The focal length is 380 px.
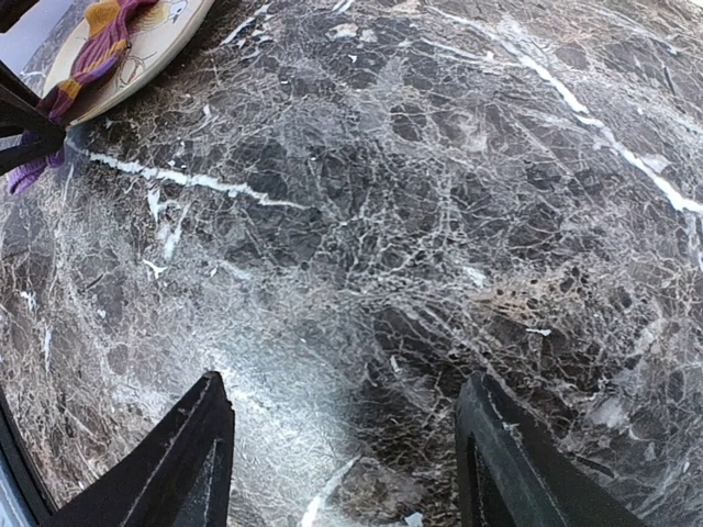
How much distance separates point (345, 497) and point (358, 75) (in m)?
0.174

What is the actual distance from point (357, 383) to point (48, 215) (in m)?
0.245

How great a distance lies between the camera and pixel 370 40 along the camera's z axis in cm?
15.9

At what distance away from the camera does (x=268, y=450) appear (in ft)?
0.426

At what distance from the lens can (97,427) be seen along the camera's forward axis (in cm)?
15.9

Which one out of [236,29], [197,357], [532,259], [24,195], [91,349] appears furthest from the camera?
[24,195]

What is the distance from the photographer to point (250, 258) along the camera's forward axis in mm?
150

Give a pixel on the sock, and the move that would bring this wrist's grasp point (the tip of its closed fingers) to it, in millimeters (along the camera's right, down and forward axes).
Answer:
[93, 51], offset (-195, -198, 139)

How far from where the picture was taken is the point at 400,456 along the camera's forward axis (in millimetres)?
116

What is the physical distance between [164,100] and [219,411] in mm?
196

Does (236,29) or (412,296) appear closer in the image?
(412,296)

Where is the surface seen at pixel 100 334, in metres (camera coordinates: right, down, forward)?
(-0.128, 0.037, 0.170)

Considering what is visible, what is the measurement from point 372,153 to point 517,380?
0.328 feet

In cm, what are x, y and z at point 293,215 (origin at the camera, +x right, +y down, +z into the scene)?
(-1.9, -2.0, 14.9)

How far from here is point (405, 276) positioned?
0.425 feet

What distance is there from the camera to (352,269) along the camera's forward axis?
136mm

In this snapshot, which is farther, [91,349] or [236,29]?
[236,29]

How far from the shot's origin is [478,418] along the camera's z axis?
0.068 metres
